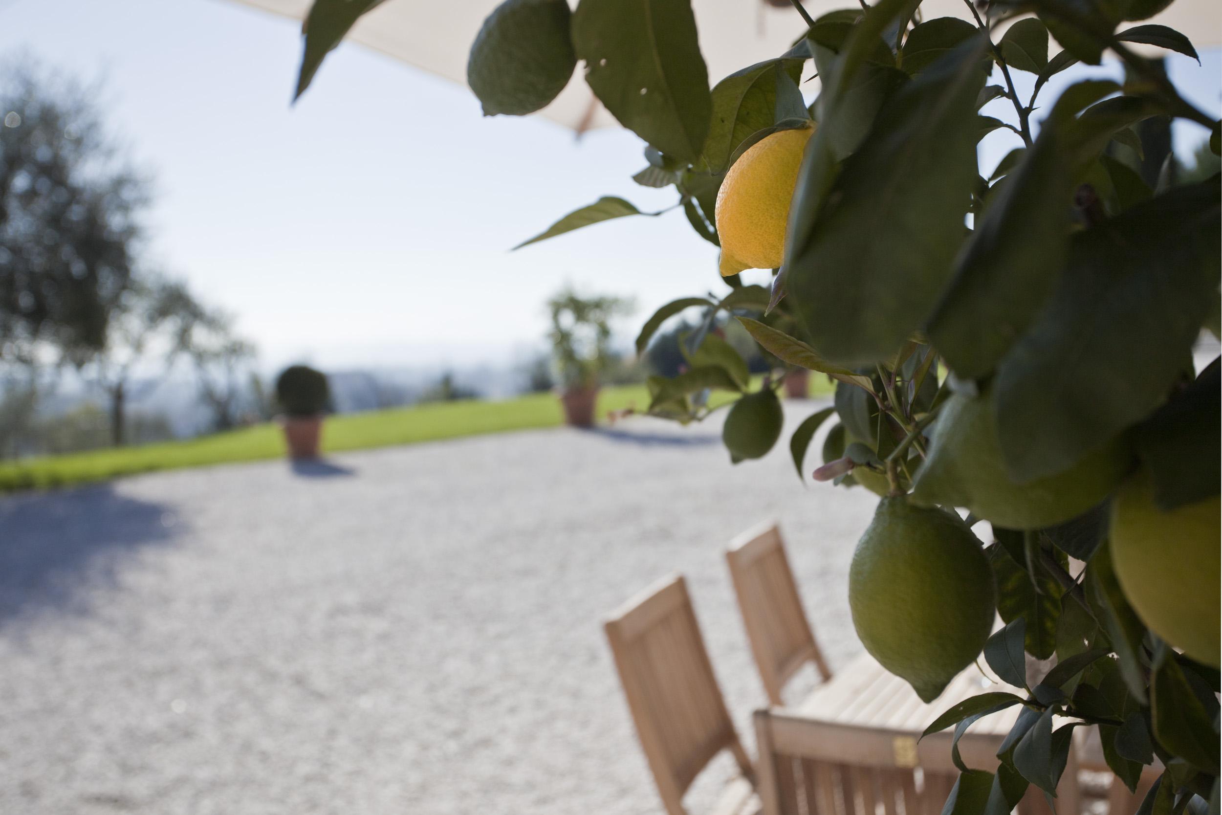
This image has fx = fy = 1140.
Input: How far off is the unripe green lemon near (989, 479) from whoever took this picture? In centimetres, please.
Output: 37.6cm
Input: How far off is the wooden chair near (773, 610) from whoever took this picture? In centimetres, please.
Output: 357.1cm
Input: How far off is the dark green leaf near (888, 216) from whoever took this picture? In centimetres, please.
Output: 34.5cm
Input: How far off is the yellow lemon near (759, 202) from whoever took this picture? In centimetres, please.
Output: 53.9cm
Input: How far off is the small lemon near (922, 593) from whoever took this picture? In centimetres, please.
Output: 47.1cm
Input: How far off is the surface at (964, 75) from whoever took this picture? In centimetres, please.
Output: 36.4cm
